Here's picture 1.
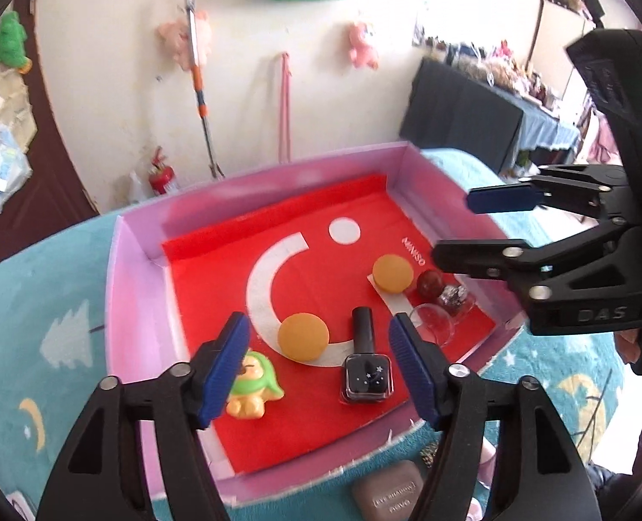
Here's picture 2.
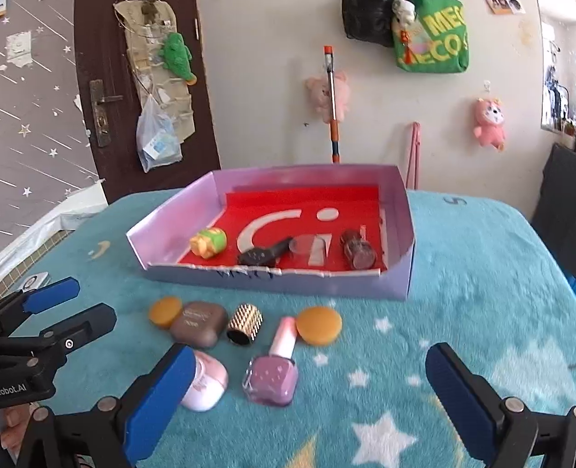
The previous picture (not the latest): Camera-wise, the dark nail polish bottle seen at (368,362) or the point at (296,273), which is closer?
the dark nail polish bottle seen at (368,362)
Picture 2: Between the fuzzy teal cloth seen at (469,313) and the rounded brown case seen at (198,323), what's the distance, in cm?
24.8 centimeters
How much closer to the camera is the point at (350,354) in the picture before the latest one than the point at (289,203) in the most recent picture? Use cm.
27.1 centimeters
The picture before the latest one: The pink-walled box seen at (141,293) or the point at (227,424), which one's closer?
the point at (227,424)
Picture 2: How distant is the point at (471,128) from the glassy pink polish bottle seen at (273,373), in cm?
136.7 centimeters
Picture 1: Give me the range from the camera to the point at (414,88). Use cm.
118.0 centimeters
